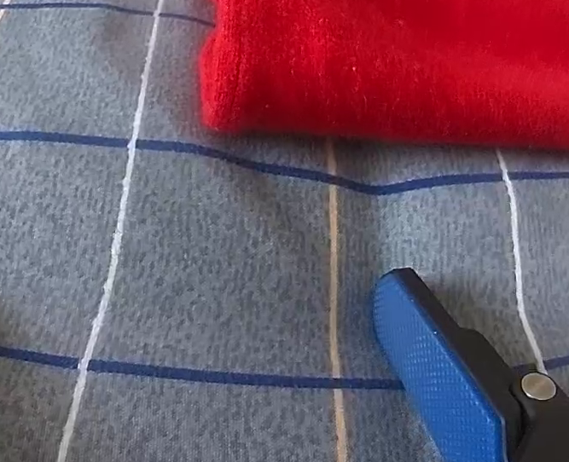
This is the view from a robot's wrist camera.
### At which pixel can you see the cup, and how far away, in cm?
I don't see the cup anywhere in the frame.

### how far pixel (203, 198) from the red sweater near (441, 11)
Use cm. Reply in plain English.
A straight line from pixel (203, 198) to the red sweater near (441, 11) would be 8.9 cm long.

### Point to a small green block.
The camera can't see the small green block from here.

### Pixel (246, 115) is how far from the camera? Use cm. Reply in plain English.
In this image, the depth of pixel (246, 115) is roughly 11.5 cm.

